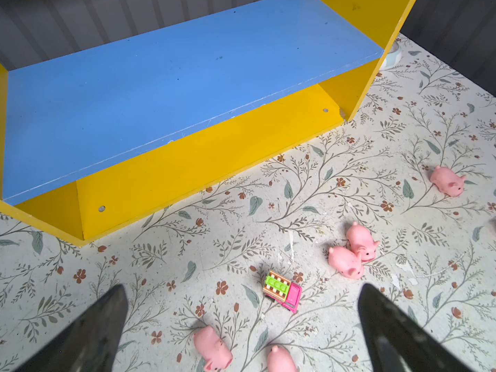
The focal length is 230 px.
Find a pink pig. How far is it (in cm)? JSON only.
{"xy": [212, 349], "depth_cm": 25.5}
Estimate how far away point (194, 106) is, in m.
0.282
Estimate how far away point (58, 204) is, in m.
0.310
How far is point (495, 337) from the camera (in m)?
0.282
